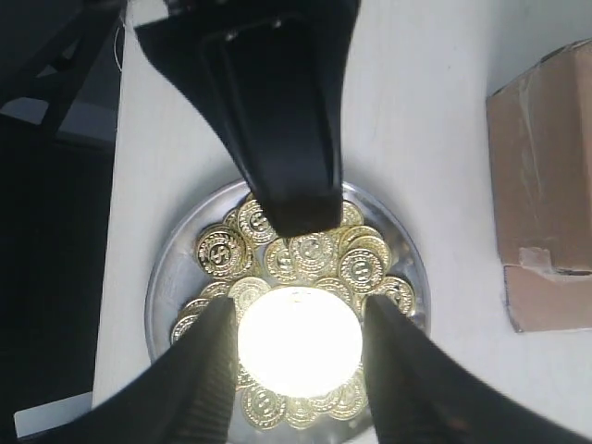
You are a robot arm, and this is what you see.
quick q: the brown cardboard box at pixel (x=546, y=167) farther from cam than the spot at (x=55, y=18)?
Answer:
No.
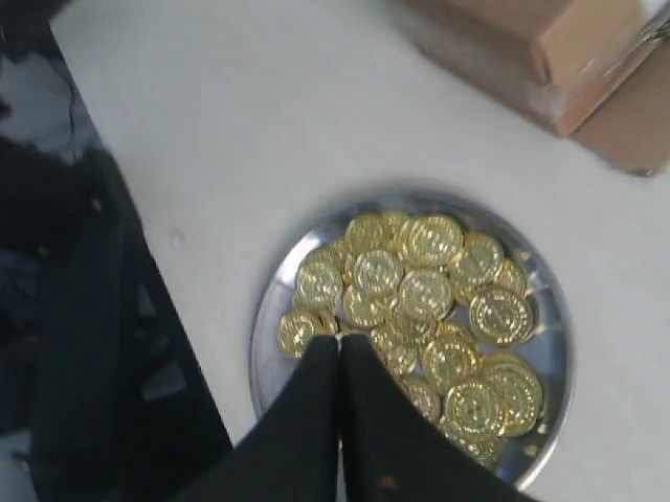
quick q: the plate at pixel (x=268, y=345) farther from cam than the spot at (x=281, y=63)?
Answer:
No.
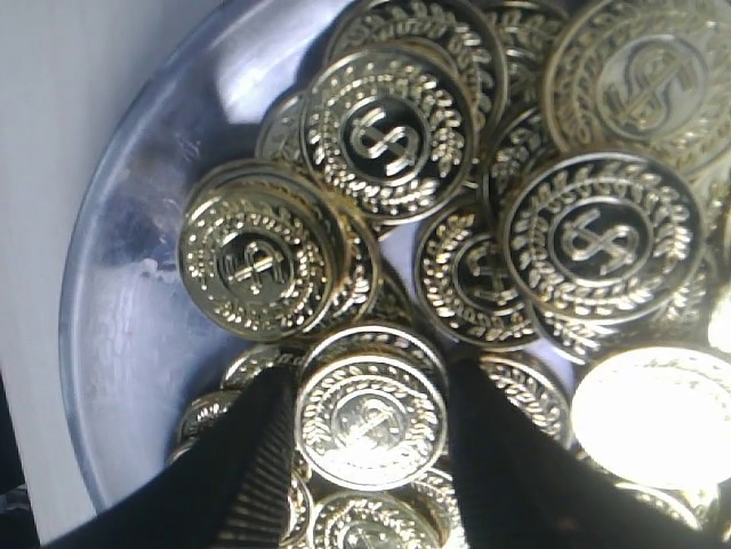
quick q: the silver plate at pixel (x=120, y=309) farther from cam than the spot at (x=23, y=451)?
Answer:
No.
